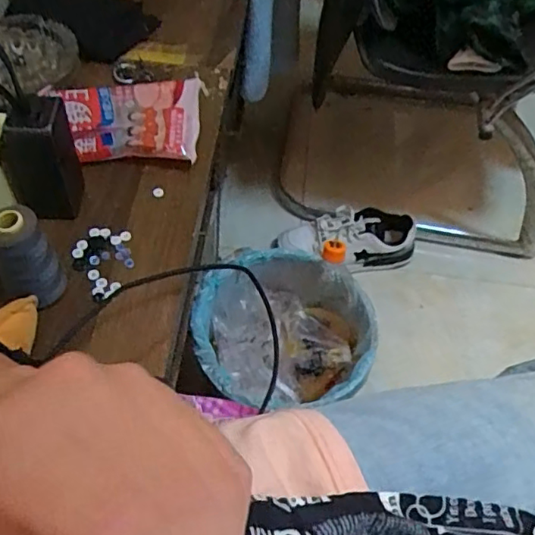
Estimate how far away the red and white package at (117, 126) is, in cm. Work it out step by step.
Opposite edges: (50, 95), (201, 81)
True span: about 17.5 cm
Span in the image = sqrt((201 - 50)^2 + (95 - 81)^2) = 152 px
Focal length: about 570 px
Distance = focal length * true span / span in the image = 570 * 17.5 / 152 = 65.6 cm
